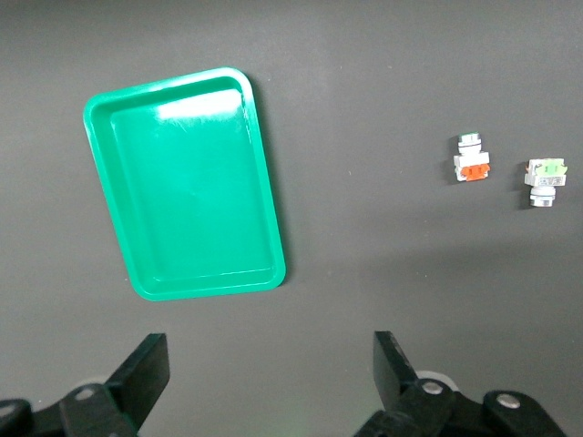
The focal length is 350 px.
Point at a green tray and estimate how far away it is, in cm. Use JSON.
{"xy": [177, 147], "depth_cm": 54.2}
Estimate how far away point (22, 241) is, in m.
0.63
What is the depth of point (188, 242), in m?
0.58
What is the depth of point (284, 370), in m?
0.62
